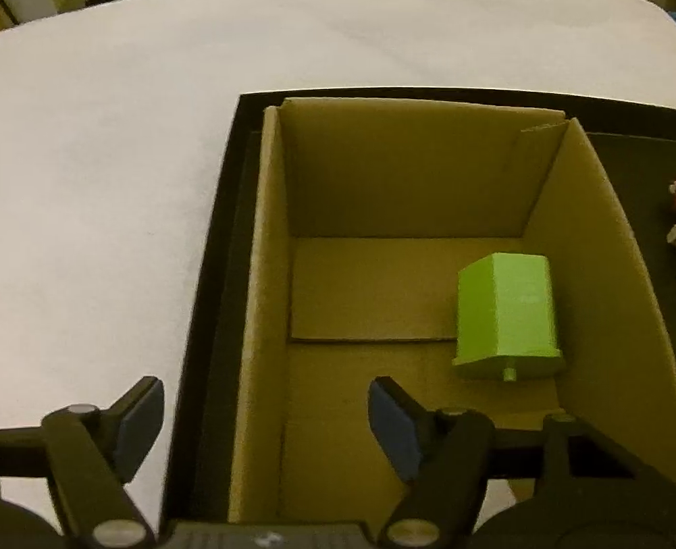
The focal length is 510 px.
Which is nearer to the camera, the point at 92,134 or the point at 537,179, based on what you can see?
the point at 537,179

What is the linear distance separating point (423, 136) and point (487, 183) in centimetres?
4.5

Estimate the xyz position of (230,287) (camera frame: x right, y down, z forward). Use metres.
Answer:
(-0.058, 0.007, 0.269)

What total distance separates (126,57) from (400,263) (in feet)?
1.279

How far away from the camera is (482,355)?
0.202 m

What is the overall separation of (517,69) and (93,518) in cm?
47.2

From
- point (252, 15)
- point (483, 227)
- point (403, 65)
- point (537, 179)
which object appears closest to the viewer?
point (537, 179)

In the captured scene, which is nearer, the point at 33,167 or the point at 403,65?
the point at 33,167

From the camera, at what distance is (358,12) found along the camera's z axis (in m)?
0.497

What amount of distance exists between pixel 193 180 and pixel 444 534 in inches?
12.27

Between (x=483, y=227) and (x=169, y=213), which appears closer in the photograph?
(x=483, y=227)

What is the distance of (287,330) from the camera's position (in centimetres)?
23.9

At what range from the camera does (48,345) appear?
0.834ft

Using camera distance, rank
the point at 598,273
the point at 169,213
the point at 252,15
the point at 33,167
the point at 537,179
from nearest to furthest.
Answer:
the point at 598,273 → the point at 537,179 → the point at 169,213 → the point at 33,167 → the point at 252,15

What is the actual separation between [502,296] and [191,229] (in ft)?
0.636

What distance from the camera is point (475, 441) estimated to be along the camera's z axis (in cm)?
8.9

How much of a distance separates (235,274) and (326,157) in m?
0.085

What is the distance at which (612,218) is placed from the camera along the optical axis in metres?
0.186

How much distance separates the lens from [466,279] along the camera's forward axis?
0.742ft

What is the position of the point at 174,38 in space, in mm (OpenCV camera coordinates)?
(-170, -257, 481)

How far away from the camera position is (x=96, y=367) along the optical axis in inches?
9.70

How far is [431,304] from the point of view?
254 mm

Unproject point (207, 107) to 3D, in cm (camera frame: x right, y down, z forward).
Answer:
(-10.5, -13.9, 39.1)
